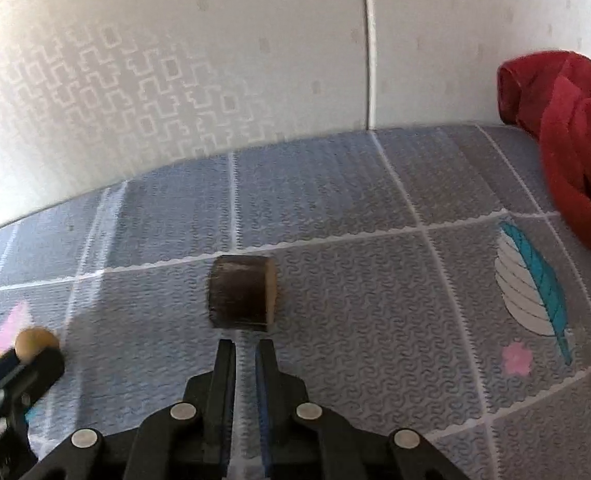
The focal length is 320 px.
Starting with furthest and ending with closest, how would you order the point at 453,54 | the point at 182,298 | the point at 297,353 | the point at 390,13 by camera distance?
the point at 453,54
the point at 390,13
the point at 182,298
the point at 297,353

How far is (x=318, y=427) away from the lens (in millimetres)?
68

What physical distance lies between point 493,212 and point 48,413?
287 millimetres

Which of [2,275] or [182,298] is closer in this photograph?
[182,298]

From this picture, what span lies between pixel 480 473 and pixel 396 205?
0.497 feet

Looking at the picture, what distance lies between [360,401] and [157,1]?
0.242 meters

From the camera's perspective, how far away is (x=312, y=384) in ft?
0.405

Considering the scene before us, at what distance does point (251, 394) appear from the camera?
0.122 m

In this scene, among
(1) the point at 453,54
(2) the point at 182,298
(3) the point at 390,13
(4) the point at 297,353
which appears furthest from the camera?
(1) the point at 453,54

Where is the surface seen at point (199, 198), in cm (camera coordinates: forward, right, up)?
(20.4, -6.3, 2.8)

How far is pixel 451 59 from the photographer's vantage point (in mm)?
206

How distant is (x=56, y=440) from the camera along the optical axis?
0.331 ft

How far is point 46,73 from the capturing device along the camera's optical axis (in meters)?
0.150

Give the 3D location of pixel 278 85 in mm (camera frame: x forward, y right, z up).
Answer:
(208, -8, 110)

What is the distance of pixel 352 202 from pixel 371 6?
0.460 feet

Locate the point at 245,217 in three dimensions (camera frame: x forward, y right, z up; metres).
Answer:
(0.189, -0.029, 0.014)

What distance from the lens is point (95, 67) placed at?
0.162m

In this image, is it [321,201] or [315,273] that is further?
[321,201]

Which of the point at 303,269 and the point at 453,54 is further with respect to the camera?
the point at 453,54

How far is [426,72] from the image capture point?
214 mm

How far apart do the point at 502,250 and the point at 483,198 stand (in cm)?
4.3

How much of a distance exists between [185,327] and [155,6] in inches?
7.61

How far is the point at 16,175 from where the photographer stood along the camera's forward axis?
0.198m
